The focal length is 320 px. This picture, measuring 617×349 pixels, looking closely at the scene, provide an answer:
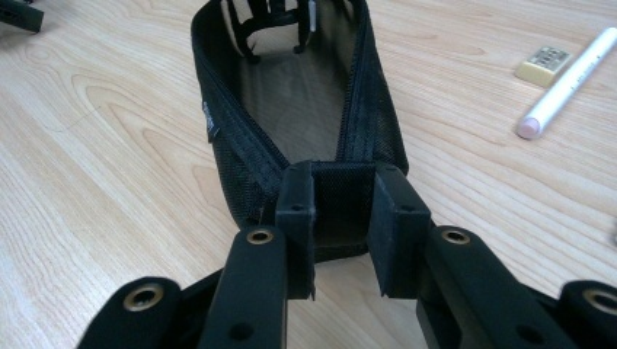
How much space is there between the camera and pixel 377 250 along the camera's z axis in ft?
0.287

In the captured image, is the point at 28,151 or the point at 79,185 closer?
the point at 79,185

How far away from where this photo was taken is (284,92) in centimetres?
23.6

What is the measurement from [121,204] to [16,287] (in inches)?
2.39

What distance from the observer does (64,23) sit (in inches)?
13.59

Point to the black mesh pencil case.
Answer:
(291,124)

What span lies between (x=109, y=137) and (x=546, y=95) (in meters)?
0.299

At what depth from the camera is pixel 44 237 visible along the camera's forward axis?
177mm

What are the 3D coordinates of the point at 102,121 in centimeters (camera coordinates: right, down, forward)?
(-15.4, -4.0, 23.6)

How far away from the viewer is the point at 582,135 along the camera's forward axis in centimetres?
19.5

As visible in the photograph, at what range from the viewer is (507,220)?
16.4 centimetres

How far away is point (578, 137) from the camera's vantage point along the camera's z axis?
0.639 feet

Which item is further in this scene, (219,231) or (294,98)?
(294,98)

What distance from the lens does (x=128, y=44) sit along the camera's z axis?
30.7cm

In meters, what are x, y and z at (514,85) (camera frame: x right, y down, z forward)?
(0.151, -0.065, 0.230)

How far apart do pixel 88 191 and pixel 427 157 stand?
8.30 inches

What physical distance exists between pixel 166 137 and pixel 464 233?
0.670 feet

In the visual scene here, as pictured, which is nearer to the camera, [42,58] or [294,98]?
[294,98]
